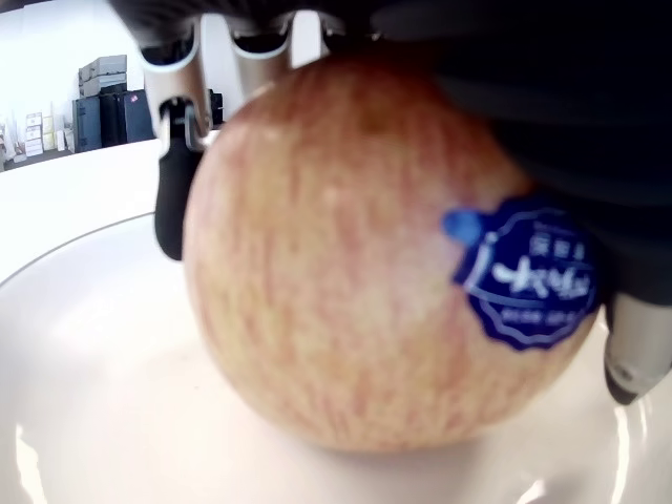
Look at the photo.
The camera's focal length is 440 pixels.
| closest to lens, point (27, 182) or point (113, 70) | point (27, 182) |
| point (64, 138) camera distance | 320.4 cm |
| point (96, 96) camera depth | 276.3 cm |
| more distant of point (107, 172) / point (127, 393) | point (107, 172) |
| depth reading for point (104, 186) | 34.9 cm |
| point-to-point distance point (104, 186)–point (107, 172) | 6.4 cm |
